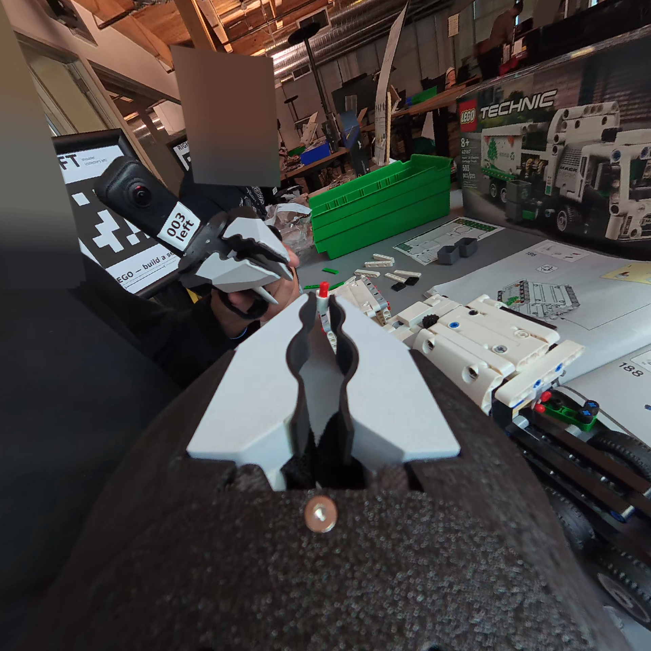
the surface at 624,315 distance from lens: 0.23 meters
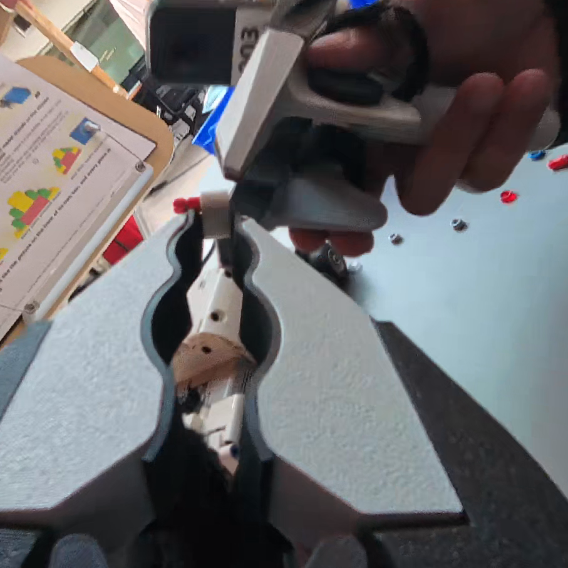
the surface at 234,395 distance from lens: 0.24 meters
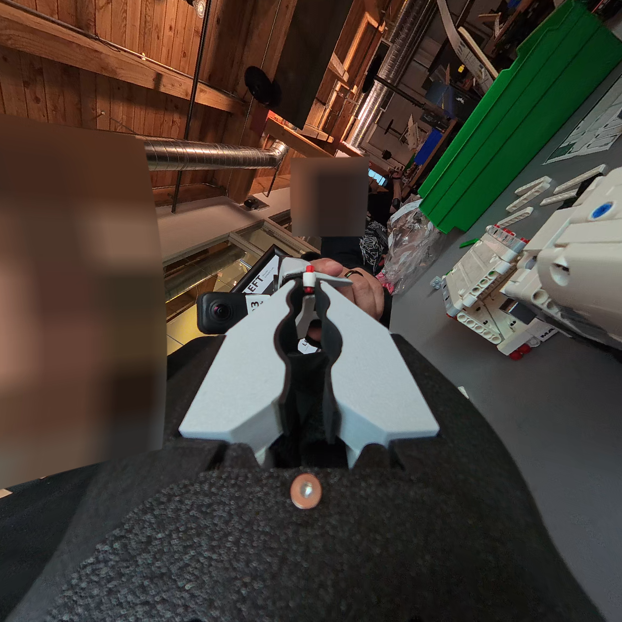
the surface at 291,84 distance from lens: 3.41 meters
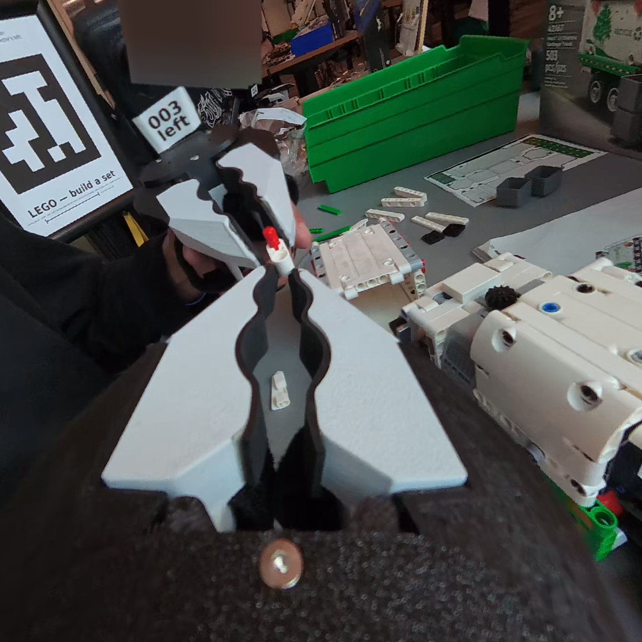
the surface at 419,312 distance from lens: 0.21 meters
